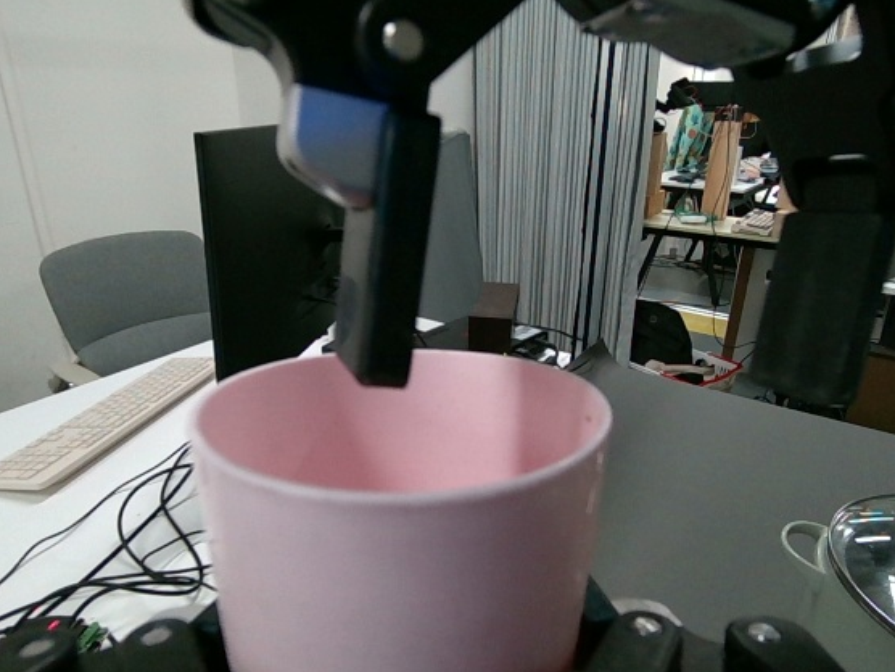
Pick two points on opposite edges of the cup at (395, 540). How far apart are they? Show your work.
Real size ≈ 5.7 cm
Edge pixels: (211, 540), (593, 540)
Apparent size = 593 - 211 = 382 px
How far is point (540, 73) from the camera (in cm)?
229.9
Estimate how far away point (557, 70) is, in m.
2.254
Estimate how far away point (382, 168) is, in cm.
10.0
